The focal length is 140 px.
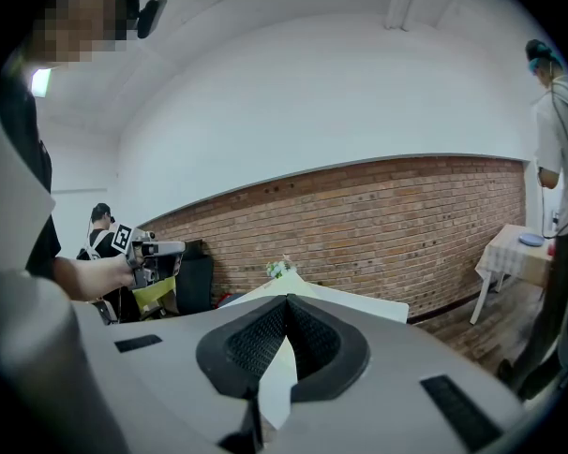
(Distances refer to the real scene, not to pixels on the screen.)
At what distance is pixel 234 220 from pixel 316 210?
0.663 metres

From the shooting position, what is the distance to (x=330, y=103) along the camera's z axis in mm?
705

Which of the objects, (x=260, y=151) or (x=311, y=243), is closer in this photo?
(x=260, y=151)

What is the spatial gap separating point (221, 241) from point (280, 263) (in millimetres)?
684

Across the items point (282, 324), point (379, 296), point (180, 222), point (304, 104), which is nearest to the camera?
point (282, 324)

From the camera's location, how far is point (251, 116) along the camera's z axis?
32.88 inches

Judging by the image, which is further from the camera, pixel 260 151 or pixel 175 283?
pixel 175 283

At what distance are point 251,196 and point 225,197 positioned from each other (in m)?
0.250

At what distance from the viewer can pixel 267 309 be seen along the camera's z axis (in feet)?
0.276

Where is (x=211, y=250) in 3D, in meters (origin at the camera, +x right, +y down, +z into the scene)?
(-0.691, 0.223, 1.260)

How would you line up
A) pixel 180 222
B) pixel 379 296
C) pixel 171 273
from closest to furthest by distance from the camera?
pixel 171 273 < pixel 379 296 < pixel 180 222

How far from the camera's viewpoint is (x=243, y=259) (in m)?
1.184

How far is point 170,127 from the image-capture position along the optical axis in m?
1.028

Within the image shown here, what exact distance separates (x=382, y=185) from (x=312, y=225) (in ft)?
1.872

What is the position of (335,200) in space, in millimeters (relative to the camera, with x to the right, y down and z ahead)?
(352, -181, 934)

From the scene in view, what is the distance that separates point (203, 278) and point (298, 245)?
2.783ft

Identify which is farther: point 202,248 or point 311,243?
point 202,248

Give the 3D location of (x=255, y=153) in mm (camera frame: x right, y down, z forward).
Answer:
(-192, -486, 873)

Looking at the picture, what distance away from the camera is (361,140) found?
70.7 centimetres

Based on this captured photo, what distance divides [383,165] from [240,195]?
1091 millimetres

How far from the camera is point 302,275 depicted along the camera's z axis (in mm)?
1075

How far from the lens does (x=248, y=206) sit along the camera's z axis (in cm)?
109.6

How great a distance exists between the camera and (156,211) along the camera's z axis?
3.999 ft
